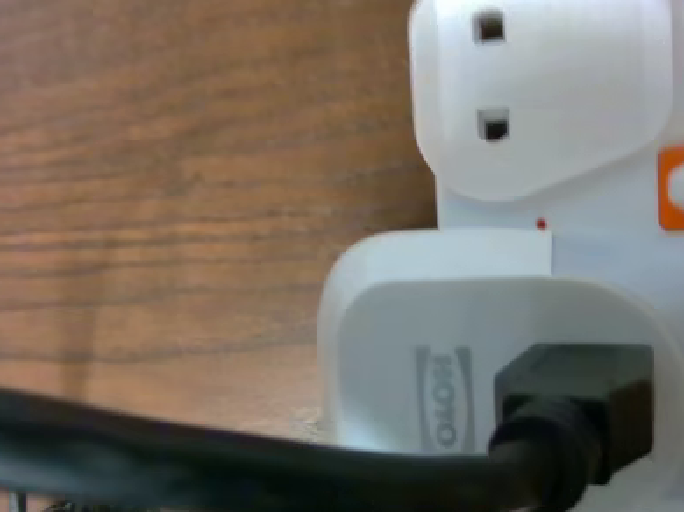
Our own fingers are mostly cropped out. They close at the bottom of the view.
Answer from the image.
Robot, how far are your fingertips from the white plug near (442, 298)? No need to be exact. 3 cm
